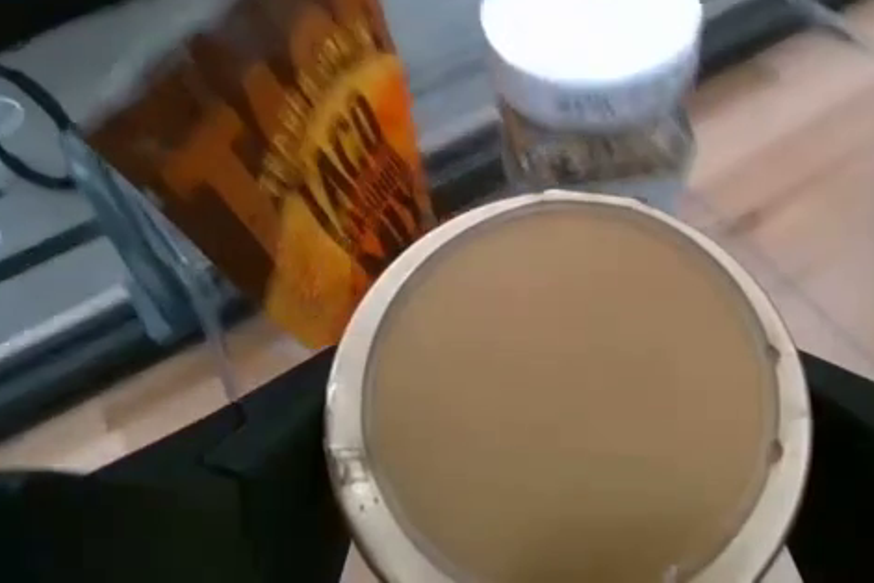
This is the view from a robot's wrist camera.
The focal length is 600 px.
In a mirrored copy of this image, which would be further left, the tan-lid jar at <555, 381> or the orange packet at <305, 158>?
the tan-lid jar
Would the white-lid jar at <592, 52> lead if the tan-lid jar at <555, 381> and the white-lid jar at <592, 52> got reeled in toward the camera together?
no
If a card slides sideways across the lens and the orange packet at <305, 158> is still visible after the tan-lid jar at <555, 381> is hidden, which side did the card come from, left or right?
right
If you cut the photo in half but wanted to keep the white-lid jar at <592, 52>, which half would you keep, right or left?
right
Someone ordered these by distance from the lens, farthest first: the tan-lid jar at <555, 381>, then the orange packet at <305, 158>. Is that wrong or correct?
wrong
